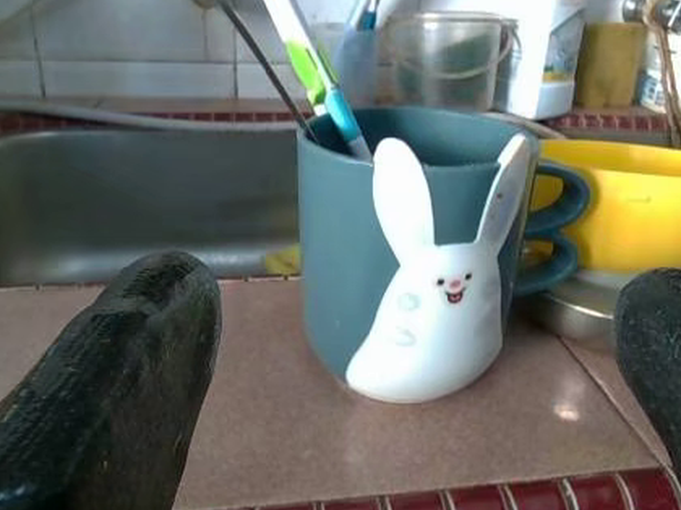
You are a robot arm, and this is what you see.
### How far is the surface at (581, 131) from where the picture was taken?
665 millimetres

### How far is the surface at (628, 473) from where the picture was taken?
212 millimetres

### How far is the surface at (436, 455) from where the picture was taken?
218 millimetres

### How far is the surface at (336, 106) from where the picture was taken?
239 millimetres

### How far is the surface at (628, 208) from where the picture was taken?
253 millimetres

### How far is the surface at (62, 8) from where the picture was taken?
629 millimetres

